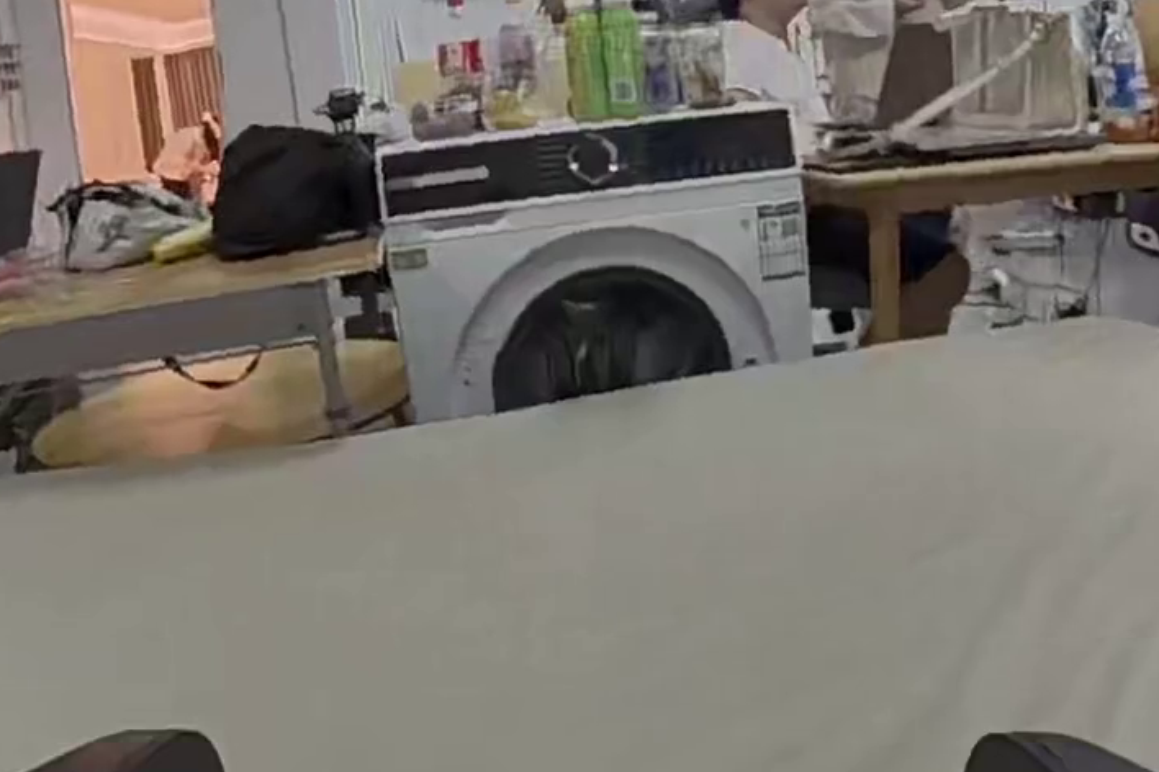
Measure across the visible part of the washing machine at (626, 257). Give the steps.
Physical size ≈ 57.5 cm
Endpoints: (393, 284), (805, 237)
Size in pixels = sqrt((805 - 393)^2 + (284 - 237)^2) = 415 px
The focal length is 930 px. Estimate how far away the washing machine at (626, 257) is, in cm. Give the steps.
Distance from the camera = focal length * physical size / size in pixels = 930 * 57.5 / 415 = 128.9 cm
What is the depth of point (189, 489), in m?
0.831
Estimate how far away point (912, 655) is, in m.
0.452
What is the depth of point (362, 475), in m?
0.836
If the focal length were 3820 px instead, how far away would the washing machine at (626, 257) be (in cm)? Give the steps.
Distance from the camera = focal length * physical size / size in pixels = 3820 * 57.5 / 415 = 529.3 cm
